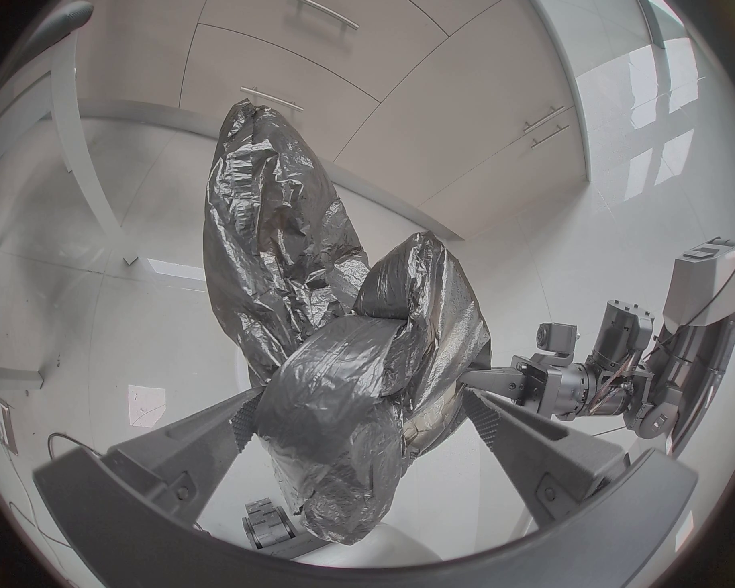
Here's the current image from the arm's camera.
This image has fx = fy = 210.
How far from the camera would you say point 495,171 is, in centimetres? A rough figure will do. 59
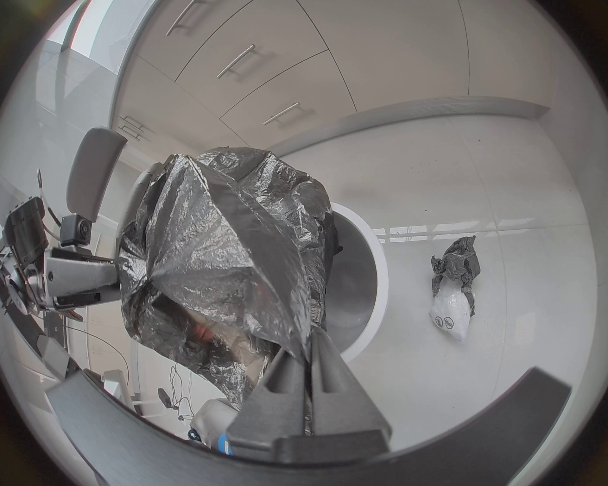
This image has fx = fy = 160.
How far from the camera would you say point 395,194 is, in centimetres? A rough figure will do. 41
